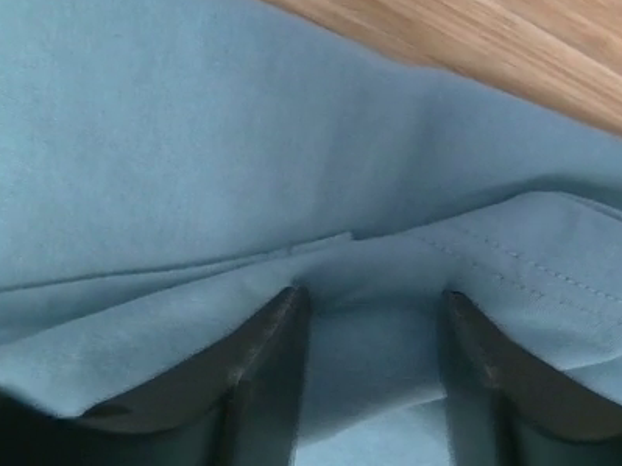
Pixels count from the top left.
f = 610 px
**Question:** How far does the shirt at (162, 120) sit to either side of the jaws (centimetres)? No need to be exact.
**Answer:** I'd say 5 centimetres left.

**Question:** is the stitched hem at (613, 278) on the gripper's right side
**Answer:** yes

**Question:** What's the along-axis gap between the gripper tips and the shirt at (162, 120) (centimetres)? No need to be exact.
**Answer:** Approx. 3 centimetres.

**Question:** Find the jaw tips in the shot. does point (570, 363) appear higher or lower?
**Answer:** Point (570, 363) is lower in the shot.

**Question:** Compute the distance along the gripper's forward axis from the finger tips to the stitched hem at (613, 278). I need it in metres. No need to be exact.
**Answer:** Approximately 0.01 metres.

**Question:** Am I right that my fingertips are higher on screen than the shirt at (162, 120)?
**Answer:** No.

